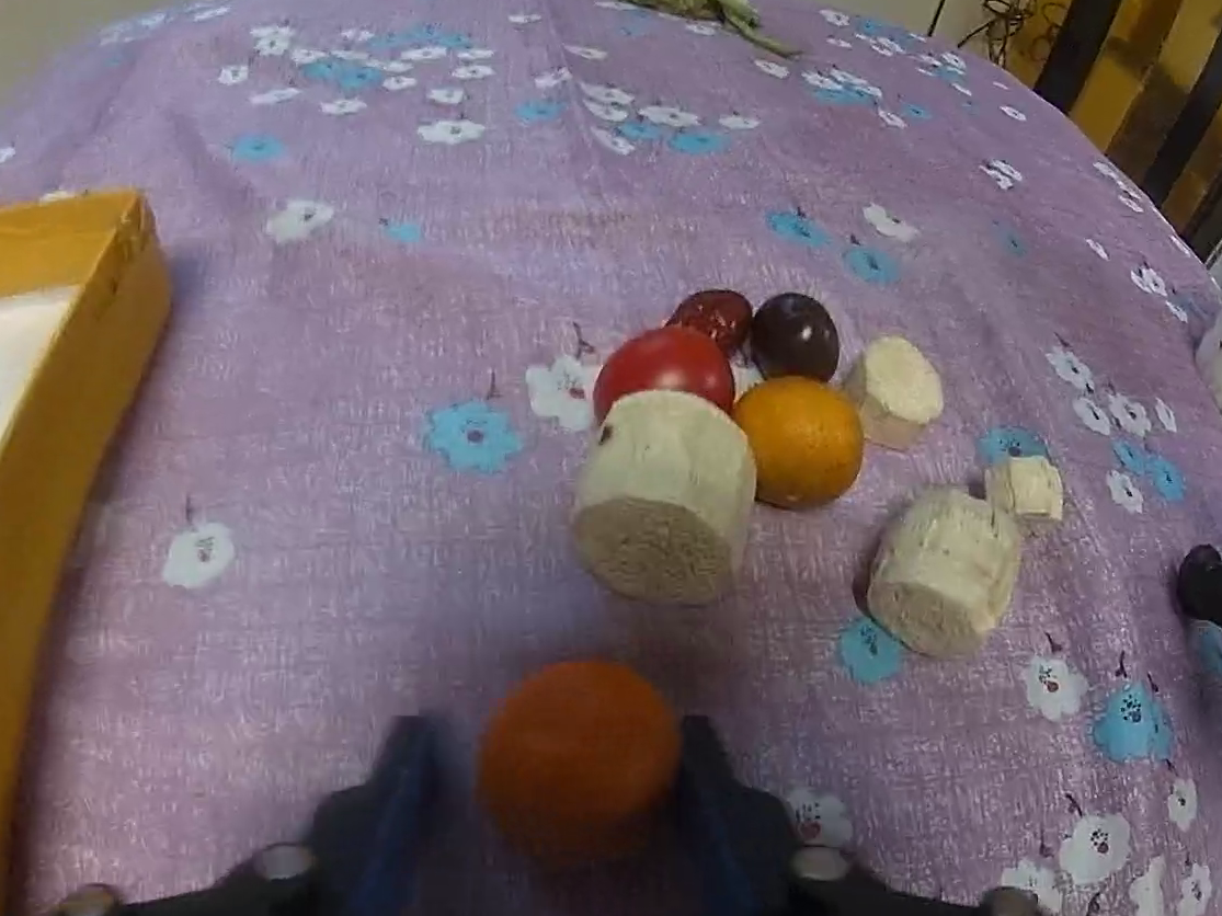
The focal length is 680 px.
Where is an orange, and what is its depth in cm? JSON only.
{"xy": [580, 755], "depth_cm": 9.8}
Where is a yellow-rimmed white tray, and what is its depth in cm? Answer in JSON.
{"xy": [20, 330], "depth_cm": 16.8}
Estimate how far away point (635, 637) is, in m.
0.138
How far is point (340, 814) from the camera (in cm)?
9.0
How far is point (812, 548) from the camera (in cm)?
15.0
